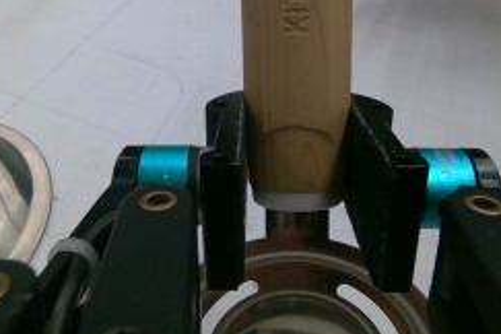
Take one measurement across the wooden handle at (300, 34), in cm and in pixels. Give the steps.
Physical span: about 2.0 cm
Edges: (244, 36), (349, 34)
Span in the image = sqrt((349 - 244)^2 + (36 - 34)^2) = 105 px
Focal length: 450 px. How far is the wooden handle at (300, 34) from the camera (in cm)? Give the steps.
Depth = focal length * physical span / span in the image = 450 * 2.0 / 105 = 8.6 cm
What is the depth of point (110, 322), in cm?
4.6
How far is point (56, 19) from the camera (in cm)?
36.8
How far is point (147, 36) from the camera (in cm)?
35.9
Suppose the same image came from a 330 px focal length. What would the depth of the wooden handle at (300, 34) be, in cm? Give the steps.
Depth = focal length * physical span / span in the image = 330 * 2.0 / 105 = 6.3 cm
